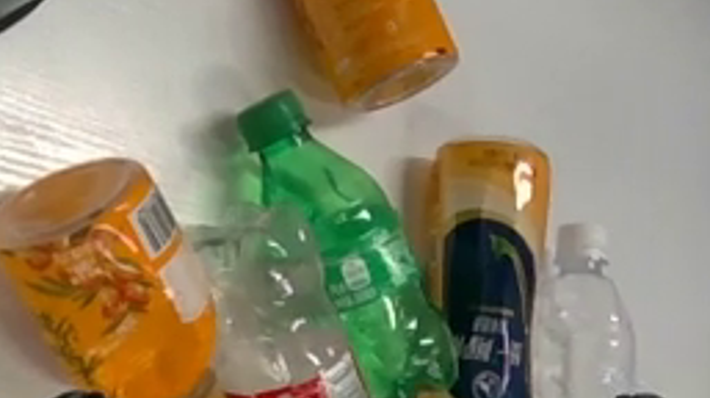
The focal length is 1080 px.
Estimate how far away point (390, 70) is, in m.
0.499
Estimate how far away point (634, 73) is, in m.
0.782
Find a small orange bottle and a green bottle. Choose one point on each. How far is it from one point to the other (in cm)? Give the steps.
Small orange bottle: at (366, 4), depth ~ 49.9 cm
Green bottle: at (401, 341), depth ~ 50.4 cm
Gap in the image plane ~ 15.7 cm
Depth gap = 50.4 - 49.9 = 0.5 cm
Total distance = sqrt(gap in the image plane**2 + depth gap**2) = sqrt(15.7**2 + 0.5**2) = 15.7 cm
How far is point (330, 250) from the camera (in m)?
0.481
